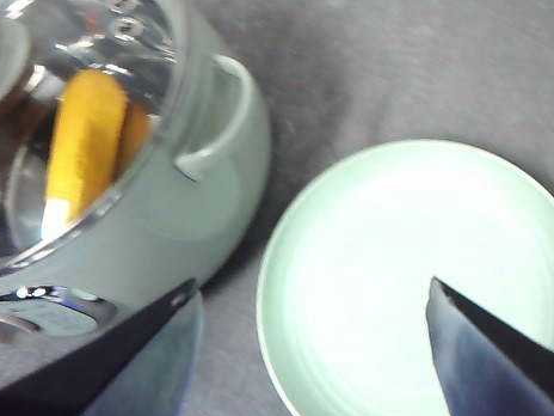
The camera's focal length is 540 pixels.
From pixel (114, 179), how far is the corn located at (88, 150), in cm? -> 3.2 centimeters
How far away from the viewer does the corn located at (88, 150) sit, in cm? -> 39.0 centimeters
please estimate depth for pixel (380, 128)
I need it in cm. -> 40.2 centimeters
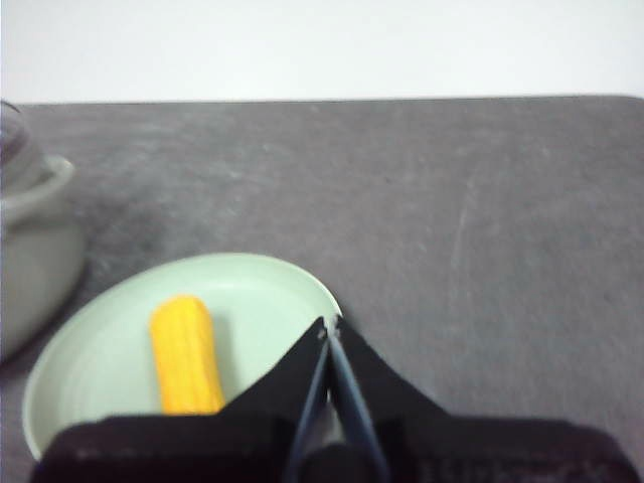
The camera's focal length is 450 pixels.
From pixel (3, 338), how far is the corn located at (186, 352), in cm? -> 13.4 centimeters
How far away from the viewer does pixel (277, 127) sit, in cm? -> 68.9 centimeters
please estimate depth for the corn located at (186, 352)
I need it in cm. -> 27.9 centimeters
